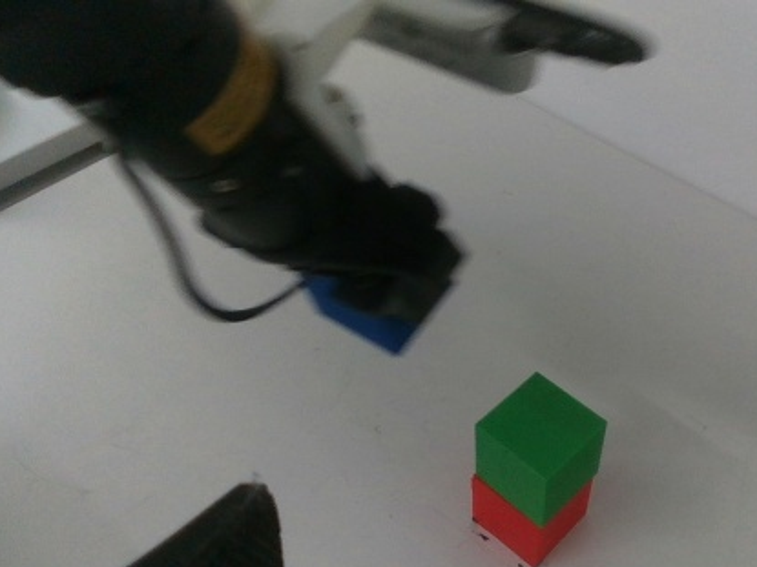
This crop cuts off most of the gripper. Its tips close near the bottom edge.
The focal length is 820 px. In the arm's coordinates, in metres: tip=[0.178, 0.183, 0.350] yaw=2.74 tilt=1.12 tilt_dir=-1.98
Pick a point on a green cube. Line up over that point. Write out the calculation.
Green cube: at (539, 434)
Spot straight below the gripper: below the picture
Error right in the picture ≈ 0.025 m
Error up in the picture ≈ 0.192 m
Picture right, in the arm's axes = (cos(yaw), sin(yaw)) = (cos(2.74), sin(2.74)) = (-0.920, 0.391)
Picture up, in the arm's axes = (-sin(yaw), cos(yaw)) = (-0.391, -0.920)
Move = error right × picture right + error up × picture up = 0.025 × (-0.920, 0.391) + 0.192 × (-0.391, -0.920) = (-0.098, -0.167) m
Target = tip + move = (0.178, 0.183) + (-0.098, -0.167) = (0.080, 0.016) m
Distance to move = √((-0.098)² + (-0.167)²) = 0.194 m
Lined up before moving (within 0.02 m)? 0.194 ≥ 0.02, so no
